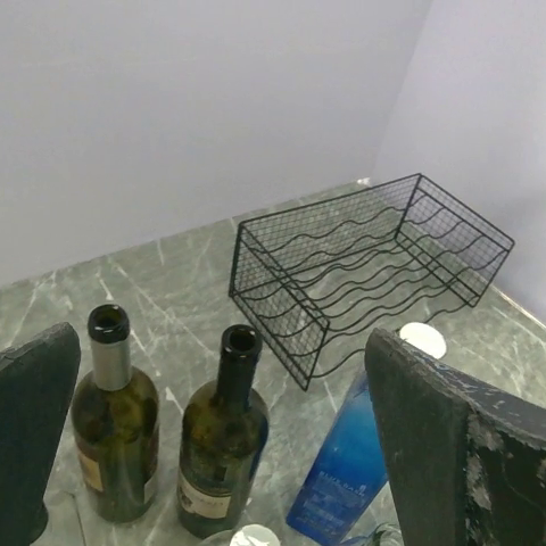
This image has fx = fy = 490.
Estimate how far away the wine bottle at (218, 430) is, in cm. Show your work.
Physical span ≈ 6.9 cm
Opposite edges: (182, 428), (266, 434)
Span in the image = √((266 - 182)² + (434 - 428)²) = 84 px
Depth = focal length · physical span / span in the image = 490 · 6.9 / 84 = 40.2 cm
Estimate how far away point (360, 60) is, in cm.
86.5
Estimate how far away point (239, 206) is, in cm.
92.5
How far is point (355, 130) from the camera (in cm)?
97.7
